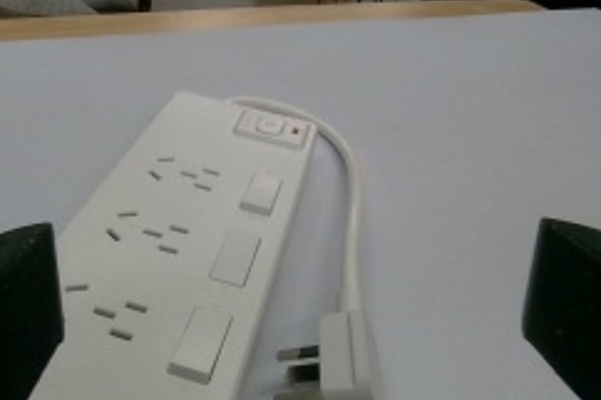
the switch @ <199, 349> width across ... 0.5 inches
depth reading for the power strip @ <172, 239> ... 8.6 inches
